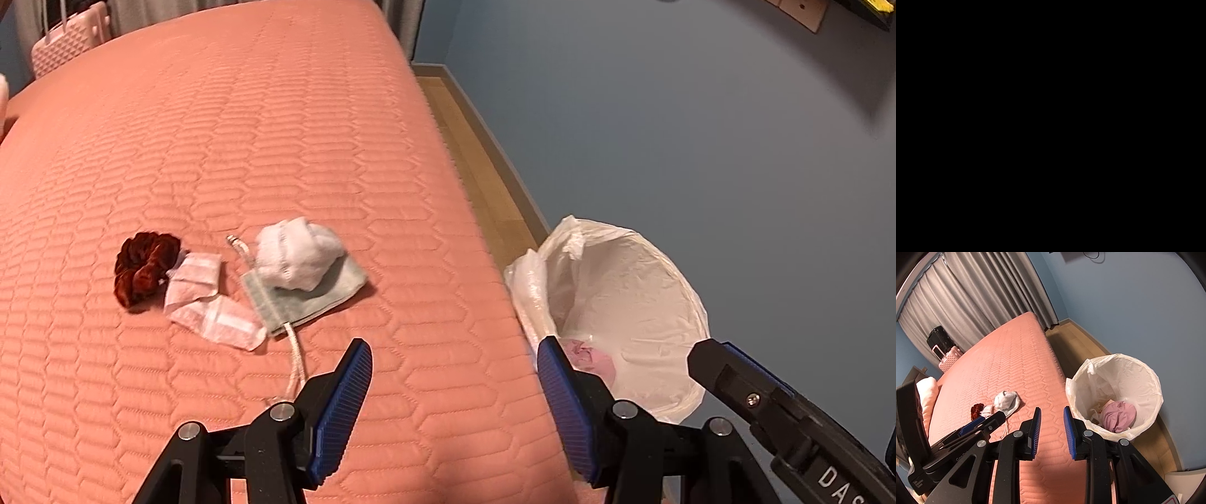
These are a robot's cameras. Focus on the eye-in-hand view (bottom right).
How much larger is the depth of the bunched mauve fabric at <1119, 416> than that of the crinkled white plastic bag at <1146, 372>?
9.9 centimeters more distance.
How much further from the lens than the smooth blue wall at <1138, 300> is the wooden floor at <1082, 339>?
By about 95.2 centimeters.
Tell me how far it is between the smooth blue wall at <1138, 300> and the wooden floor at <1082, 339>.
Roughly 96.0 centimeters.
From the camera, how far is the spot at <1102, 288>?
Somewhere near 54.0 centimeters.
How much farther from the viewer is the spot at <1098, 331> than the spot at <1012, 463>?
My estimate is 93.4 centimeters.
Can you tell how much farther the camera is from the spot at <1069, 324> than from the spot at <1069, 366>?
The spot at <1069, 324> is farther by 49.8 centimeters.
